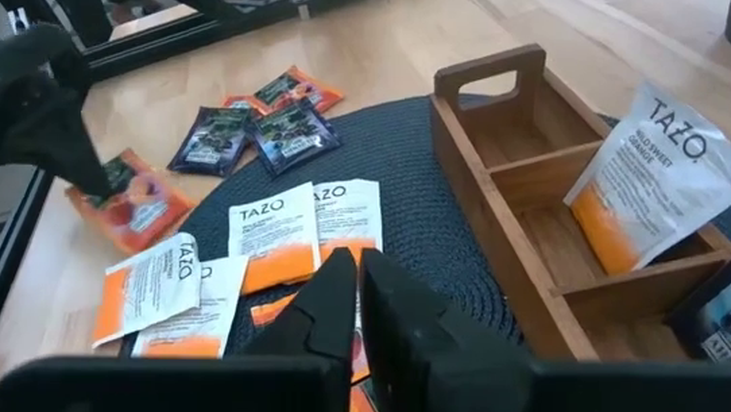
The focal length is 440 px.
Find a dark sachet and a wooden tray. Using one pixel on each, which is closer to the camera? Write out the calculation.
Dark sachet: pixel (215, 143), depth ≈ 39.5 cm
Wooden tray: pixel (517, 141), depth ≈ 30.4 cm
Comparison: 30.4 < 39.5
Closer to the camera: wooden tray
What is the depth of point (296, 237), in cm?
29.1
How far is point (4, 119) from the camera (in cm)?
29.6
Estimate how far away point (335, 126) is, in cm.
38.0
